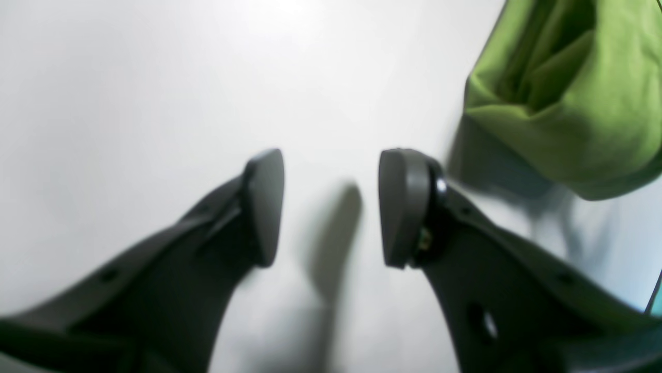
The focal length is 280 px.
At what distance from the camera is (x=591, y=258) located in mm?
236

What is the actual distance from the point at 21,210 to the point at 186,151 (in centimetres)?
5.2

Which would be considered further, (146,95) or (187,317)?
(146,95)

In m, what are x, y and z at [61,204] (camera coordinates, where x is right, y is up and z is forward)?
(-0.091, -0.005, 0.091)

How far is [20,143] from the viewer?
0.085 meters

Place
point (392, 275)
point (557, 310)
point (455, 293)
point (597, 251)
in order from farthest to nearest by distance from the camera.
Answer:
point (597, 251) → point (392, 275) → point (455, 293) → point (557, 310)

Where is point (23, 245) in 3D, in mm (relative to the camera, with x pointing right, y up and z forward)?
(-101, -18, 89)

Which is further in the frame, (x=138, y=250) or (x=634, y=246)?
(x=634, y=246)

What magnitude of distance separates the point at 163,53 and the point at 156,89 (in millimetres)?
13

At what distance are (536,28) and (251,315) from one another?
22.1 centimetres

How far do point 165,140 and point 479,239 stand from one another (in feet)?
0.347

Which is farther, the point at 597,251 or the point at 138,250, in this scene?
the point at 597,251

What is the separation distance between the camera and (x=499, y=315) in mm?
65

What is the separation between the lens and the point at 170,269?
2.43 inches

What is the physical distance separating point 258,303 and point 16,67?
11.5 cm

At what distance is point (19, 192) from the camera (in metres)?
0.086

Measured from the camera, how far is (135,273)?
0.055 m

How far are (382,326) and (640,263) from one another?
30.4cm

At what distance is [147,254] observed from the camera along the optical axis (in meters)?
0.060

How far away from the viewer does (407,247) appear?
0.090m

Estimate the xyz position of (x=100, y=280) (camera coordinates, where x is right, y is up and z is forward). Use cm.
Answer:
(-4.6, -1.8, 5.4)

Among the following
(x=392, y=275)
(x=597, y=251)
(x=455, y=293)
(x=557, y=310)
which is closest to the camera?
(x=557, y=310)

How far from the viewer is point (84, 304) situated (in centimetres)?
4.8
